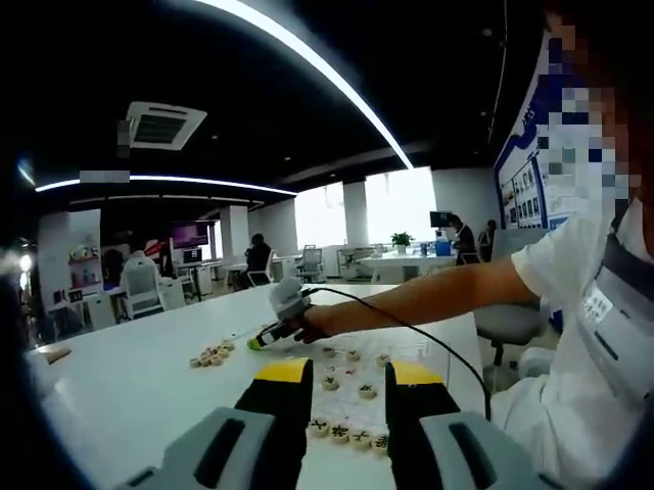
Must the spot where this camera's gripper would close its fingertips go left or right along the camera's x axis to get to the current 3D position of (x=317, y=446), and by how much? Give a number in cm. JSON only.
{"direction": "left", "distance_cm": 2.7}

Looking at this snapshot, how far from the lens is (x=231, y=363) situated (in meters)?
0.38

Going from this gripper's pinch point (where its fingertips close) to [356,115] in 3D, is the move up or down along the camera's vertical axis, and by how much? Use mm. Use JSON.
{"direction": "up", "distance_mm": 2331}

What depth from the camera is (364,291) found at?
94.5 cm

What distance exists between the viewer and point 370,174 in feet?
16.70

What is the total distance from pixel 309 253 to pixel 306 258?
12.9cm

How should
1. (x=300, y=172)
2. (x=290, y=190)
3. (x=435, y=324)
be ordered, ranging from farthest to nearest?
1. (x=290, y=190)
2. (x=300, y=172)
3. (x=435, y=324)

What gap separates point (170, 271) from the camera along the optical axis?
141.07 inches

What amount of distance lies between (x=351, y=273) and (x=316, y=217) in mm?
2006

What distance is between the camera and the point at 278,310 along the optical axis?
42.4cm

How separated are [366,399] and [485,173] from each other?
5318mm

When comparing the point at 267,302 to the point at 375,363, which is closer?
the point at 375,363

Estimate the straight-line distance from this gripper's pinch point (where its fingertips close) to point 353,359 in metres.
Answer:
0.30

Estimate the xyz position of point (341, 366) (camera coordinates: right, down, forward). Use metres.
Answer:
(-0.002, 0.191, 0.374)

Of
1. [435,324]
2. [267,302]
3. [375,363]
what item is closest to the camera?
[375,363]

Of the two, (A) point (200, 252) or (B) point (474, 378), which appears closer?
(B) point (474, 378)

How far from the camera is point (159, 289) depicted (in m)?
1.88

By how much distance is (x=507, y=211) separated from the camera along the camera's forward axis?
3.23 meters

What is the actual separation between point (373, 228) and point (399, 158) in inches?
70.99

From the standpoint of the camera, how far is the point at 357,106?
2.03m

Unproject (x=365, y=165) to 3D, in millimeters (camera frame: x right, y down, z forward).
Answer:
(541, -2373, 4796)

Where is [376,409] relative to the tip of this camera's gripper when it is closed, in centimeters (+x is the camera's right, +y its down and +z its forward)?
(4.9, 14.8, 12.2)

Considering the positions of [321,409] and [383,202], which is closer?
[321,409]

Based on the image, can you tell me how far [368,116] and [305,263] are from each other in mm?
3222

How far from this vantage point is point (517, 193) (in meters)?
2.54

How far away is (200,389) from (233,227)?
21.215ft

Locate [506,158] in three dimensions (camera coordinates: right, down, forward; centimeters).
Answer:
(292.5, -190.0, 269.4)
